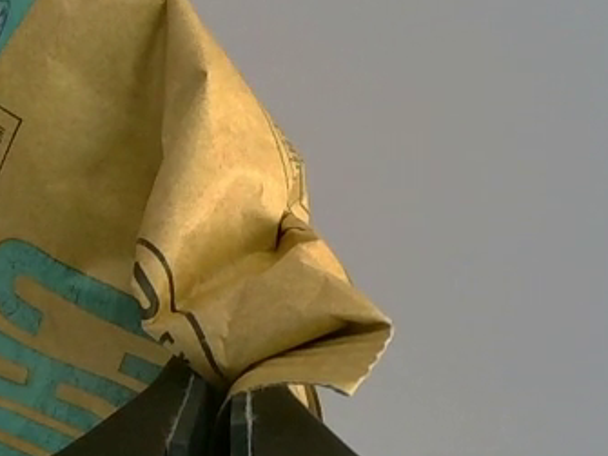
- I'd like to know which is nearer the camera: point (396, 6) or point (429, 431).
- point (396, 6)
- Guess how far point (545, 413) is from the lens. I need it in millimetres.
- about 505 millimetres
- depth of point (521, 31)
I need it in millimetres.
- about 419 millimetres
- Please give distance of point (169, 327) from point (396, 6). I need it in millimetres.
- about 353 millimetres
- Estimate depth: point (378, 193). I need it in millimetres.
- about 478 millimetres
